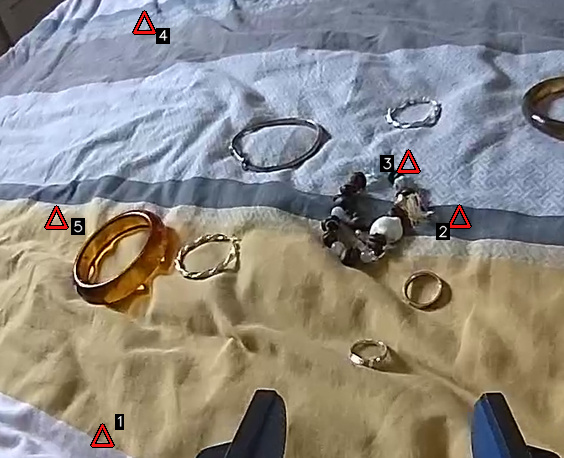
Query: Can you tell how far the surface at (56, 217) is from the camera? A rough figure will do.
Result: 0.42 meters
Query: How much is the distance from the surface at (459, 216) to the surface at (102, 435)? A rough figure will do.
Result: 0.23 meters
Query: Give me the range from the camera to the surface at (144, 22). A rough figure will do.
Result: 0.75 meters
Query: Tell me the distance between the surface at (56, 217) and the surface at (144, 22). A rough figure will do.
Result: 0.45 meters
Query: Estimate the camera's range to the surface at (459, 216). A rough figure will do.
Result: 0.28 meters
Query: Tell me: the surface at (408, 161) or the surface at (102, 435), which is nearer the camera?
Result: the surface at (102, 435)
